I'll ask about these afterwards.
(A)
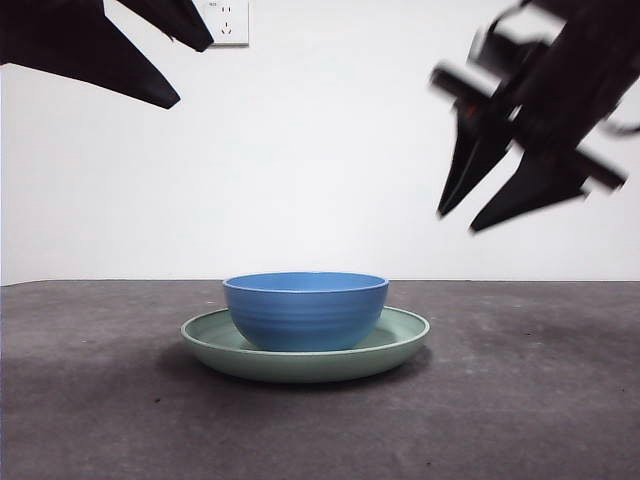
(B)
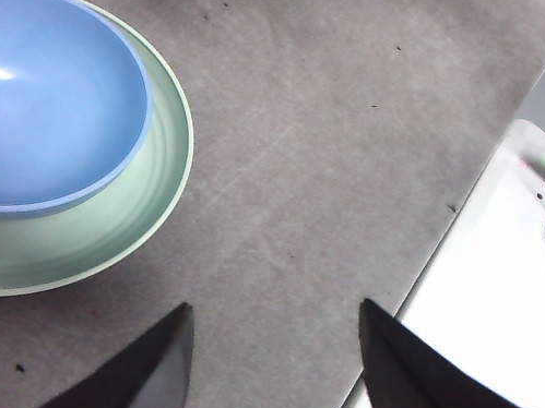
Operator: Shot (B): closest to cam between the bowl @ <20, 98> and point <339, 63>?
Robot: Comparing how far the bowl @ <20, 98> and point <339, 63> are from the camera, the nearer is the bowl @ <20, 98>.
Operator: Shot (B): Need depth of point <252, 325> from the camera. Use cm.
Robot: The estimated depth of point <252, 325> from the camera is 31 cm.
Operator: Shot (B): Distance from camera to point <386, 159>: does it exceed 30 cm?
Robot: yes
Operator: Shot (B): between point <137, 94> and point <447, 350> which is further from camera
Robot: Of the pair point <137, 94> and point <447, 350>, the one farther out is point <447, 350>.
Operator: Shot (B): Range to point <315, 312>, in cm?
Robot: The camera sees point <315, 312> at a depth of 33 cm.
